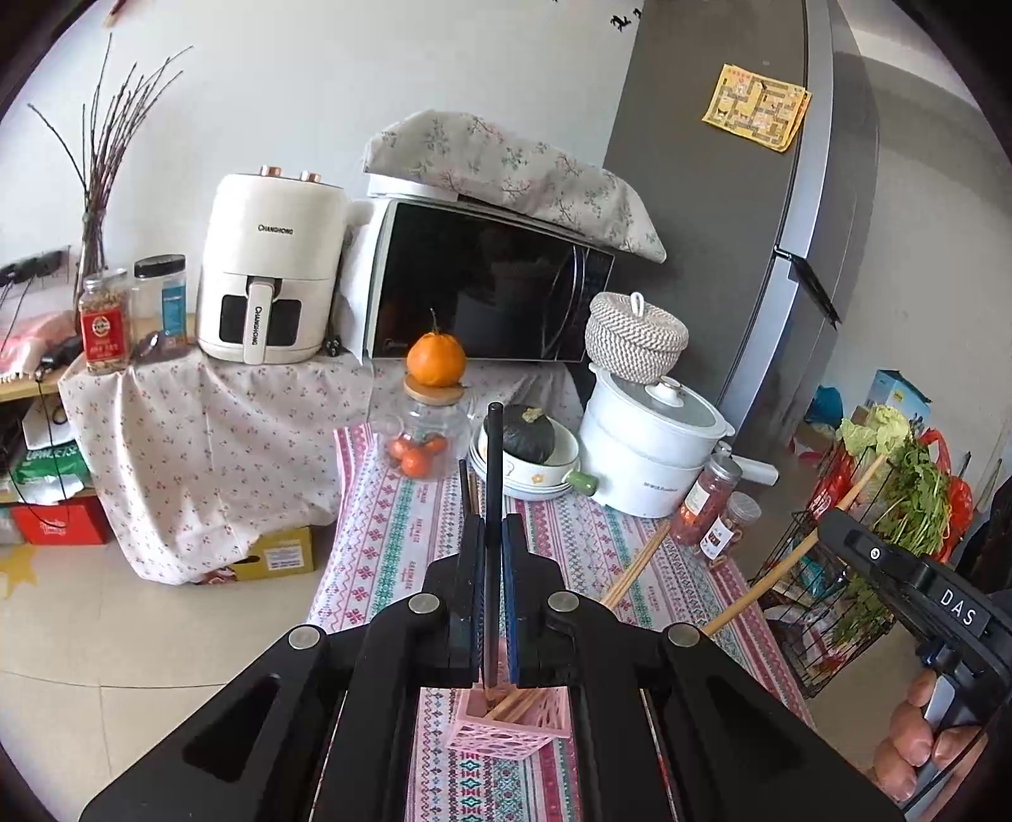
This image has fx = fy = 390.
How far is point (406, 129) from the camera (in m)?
0.366
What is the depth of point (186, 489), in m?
0.492
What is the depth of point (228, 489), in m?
0.555
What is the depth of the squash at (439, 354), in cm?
51.1
